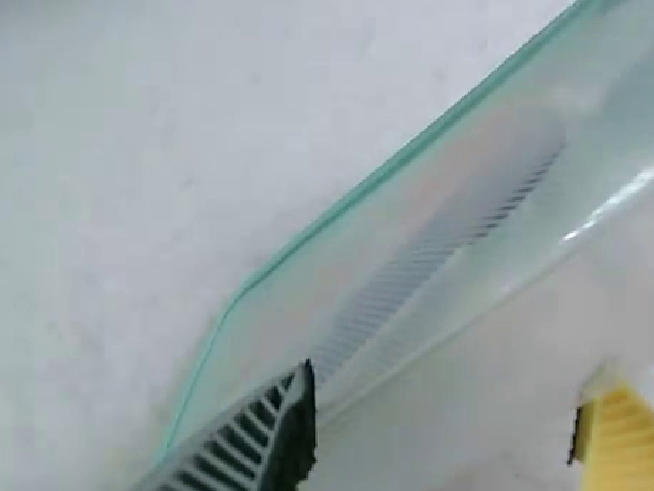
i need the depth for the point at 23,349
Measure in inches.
Depth: 10.0 in.
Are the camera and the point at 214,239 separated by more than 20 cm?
yes
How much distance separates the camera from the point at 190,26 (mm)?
Roughly 349 mm from the viewpoint.
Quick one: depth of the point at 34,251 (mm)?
Approximately 280 mm.
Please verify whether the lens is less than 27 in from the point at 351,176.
yes
